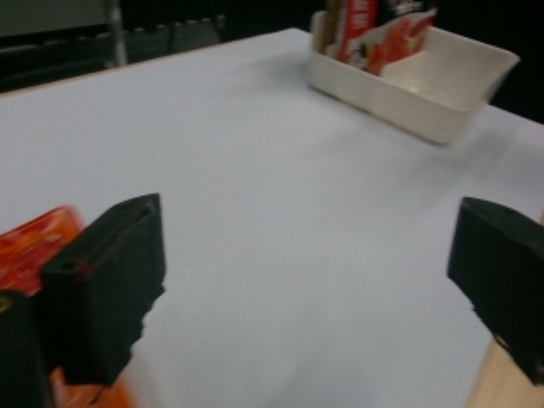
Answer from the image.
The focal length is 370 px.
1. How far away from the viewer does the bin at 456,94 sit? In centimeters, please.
51.2 cm
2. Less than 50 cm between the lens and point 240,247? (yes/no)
Yes
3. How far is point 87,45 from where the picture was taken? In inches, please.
81.2 in
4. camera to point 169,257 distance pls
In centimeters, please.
26.9 cm
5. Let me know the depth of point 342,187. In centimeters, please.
35.7 cm
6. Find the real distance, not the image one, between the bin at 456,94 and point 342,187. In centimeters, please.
28.1 cm
